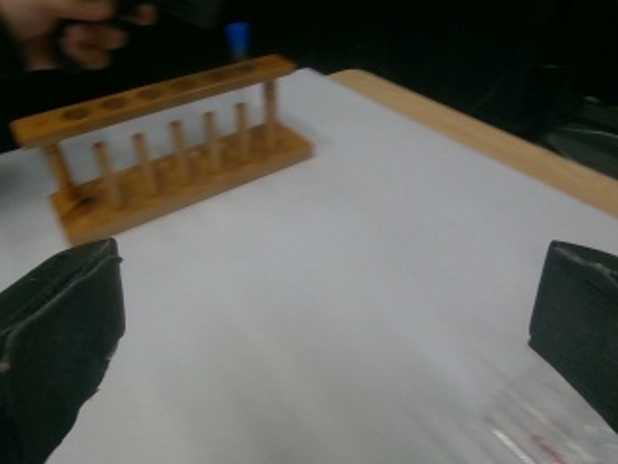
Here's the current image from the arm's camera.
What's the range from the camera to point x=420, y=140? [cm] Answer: 46.1
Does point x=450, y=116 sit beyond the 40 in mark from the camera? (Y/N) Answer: N
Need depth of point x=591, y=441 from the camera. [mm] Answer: 193
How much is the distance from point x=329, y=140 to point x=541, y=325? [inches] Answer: 15.2
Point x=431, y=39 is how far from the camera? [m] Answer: 1.427
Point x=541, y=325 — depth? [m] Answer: 0.089
